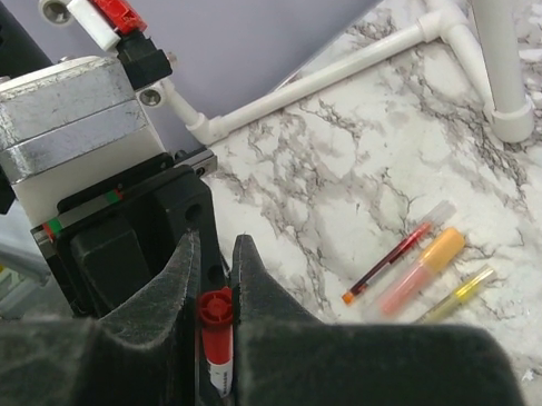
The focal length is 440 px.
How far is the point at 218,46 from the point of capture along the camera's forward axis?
2.094 ft

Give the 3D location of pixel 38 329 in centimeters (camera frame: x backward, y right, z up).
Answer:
(-3.4, -1.9, -1.0)

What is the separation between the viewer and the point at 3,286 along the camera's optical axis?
2.550ft

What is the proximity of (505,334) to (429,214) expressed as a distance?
0.128 meters

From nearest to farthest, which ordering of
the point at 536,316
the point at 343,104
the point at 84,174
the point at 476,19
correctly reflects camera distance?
1. the point at 84,174
2. the point at 476,19
3. the point at 536,316
4. the point at 343,104

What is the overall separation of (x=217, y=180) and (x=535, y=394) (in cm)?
43.9

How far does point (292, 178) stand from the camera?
0.564 meters

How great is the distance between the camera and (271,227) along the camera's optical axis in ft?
1.774

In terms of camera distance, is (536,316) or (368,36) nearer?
(536,316)

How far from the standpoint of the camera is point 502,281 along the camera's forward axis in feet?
1.268

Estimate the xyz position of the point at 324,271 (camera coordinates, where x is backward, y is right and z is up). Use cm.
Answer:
(-47.5, 5.6, -7.4)

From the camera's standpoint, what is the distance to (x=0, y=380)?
3.1 centimetres

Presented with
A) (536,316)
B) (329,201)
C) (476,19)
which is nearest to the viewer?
(476,19)

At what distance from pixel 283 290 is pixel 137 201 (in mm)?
88

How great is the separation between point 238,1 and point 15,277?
0.623m

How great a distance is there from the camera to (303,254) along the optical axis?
0.498 m

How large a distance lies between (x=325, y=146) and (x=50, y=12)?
35.6 centimetres

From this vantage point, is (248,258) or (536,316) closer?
(248,258)

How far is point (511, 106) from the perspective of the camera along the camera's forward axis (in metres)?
0.396

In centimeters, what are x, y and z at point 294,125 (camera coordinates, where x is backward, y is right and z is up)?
(-61.1, 3.2, 10.9)

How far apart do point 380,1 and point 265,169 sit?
0.316 m

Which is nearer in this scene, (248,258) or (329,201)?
(248,258)

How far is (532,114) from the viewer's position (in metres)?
0.412
